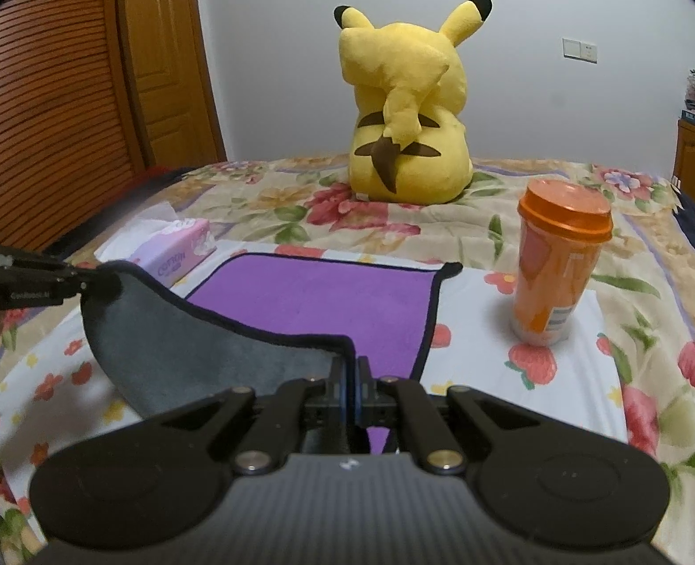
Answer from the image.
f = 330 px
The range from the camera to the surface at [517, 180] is 61 cm.
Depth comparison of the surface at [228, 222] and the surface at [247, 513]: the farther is the surface at [228, 222].
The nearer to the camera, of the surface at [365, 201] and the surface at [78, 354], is the surface at [78, 354].
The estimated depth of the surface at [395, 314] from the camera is 30 cm.
